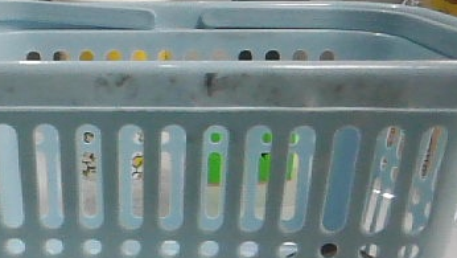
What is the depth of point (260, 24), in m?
0.460
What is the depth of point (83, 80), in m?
0.262
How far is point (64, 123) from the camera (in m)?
0.290
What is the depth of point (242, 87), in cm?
26.0
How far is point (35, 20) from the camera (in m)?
0.470
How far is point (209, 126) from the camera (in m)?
0.286
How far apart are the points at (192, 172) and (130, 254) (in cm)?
5.3
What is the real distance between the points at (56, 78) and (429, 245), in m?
0.195
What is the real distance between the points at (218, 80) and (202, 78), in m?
0.006
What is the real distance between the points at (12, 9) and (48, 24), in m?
0.027
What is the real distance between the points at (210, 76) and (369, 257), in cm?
12.7
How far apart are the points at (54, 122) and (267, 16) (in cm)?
23.6
